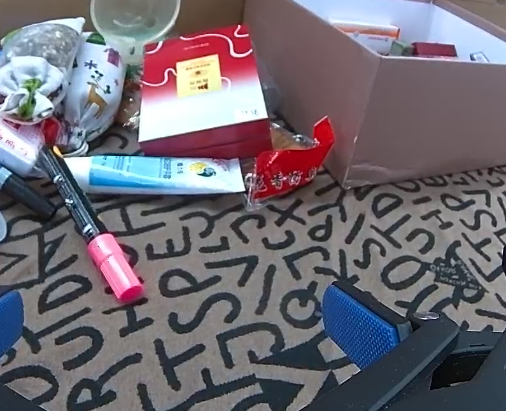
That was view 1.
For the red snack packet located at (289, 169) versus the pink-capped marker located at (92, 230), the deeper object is the red snack packet.
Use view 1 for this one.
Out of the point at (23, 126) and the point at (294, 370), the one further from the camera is the point at (23, 126).
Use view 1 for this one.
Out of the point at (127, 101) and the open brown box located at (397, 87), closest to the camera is the open brown box located at (397, 87).
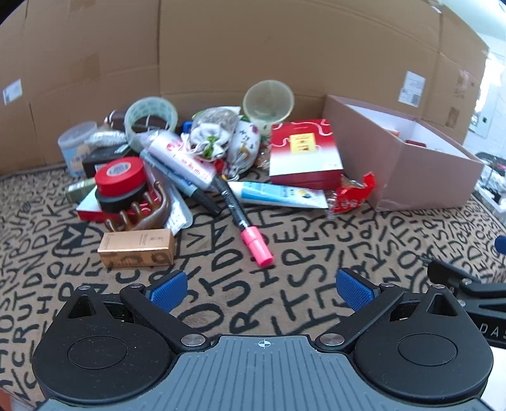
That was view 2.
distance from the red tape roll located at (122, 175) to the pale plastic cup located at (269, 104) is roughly thirty centimetres
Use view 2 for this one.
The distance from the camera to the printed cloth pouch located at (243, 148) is thirty-six centimetres.
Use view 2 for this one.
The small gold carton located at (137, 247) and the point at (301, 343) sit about twenty centimetres from each other.
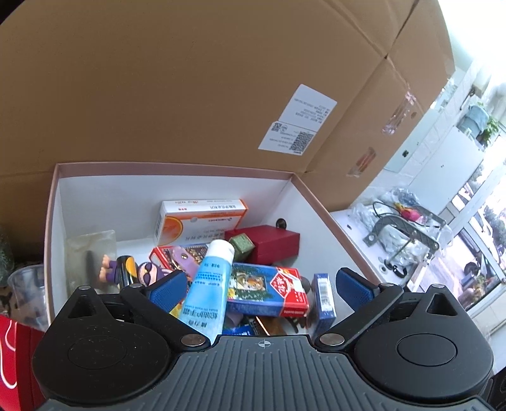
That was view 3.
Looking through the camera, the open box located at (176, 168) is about twenty-three centimetres away.
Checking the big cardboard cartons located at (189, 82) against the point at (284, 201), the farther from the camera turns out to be the point at (284, 201).
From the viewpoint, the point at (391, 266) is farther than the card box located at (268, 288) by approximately twenty-eight centimetres.
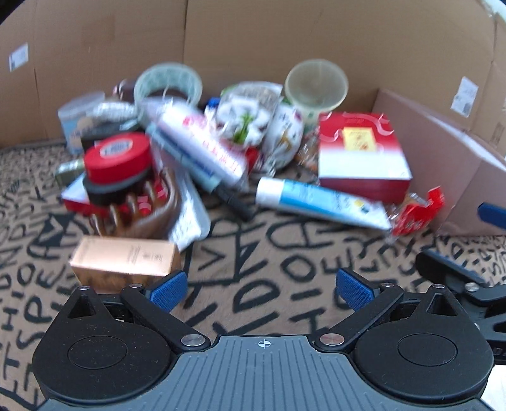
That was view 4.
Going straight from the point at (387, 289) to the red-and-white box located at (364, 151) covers twenty centimetres.
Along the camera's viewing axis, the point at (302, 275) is eighteen centimetres out.
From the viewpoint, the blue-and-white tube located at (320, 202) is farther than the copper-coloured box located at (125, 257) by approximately eight centimetres.
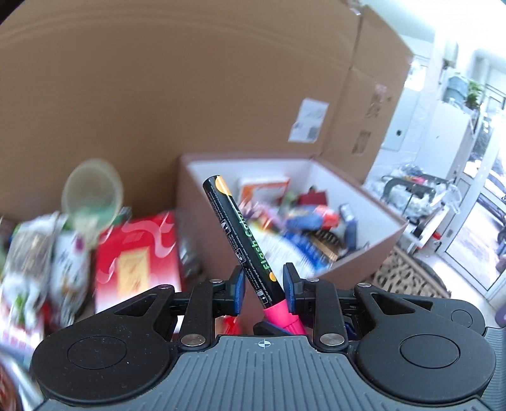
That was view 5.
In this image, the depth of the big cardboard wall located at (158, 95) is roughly twenty-seven centimetres.
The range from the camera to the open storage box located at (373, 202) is forty-one centimetres.
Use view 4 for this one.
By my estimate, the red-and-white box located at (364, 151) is twenty-five centimetres from the camera.
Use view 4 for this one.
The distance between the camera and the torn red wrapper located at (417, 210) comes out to twenty-one centimetres.
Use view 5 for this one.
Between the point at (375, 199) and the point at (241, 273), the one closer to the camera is the point at (241, 273).
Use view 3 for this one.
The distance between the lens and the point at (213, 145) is twenty-three centimetres.
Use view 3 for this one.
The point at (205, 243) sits thirty-two centimetres from the camera.
